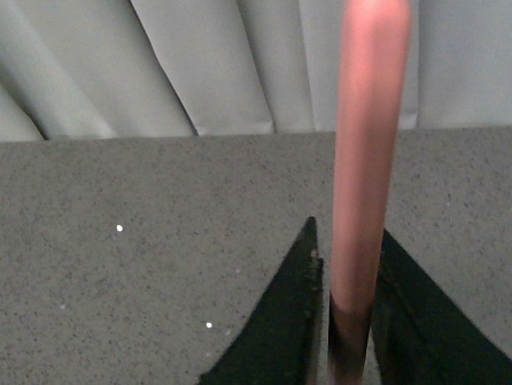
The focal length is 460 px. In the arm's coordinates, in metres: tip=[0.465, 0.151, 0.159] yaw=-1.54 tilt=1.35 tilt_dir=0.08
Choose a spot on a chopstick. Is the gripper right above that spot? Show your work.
Chopstick: pixel (367, 156)
Where the gripper would land: below the picture
Gap right in the picture ≈ 0.010 m
Gap up in the picture ≈ -0.012 m (measured parallel to the ground, though from here the point appears above the landing spot)
Picture right, in the arm's axes = (cos(yaw), sin(yaw)) = (cos(-1.54), sin(-1.54)) = (0.031, -1.000)
Picture up, in the arm's axes = (-sin(yaw), cos(yaw)) = (1.000, 0.031)
Move = gap right * picture right + gap up * picture up = 0.010 * (0.031, -1.000) + (-0.012) * (1.000, 0.031) = (-0.012, -0.010) m
Target = tip + move = (0.465, 0.151) + (-0.012, -0.010) = (0.453, 0.141) m
Length of the move = sqrt((-0.012)^2 + (-0.010)^2) = 0.016 m
Lined up (within 0.02 m)? 0.016 < 0.02, so yes
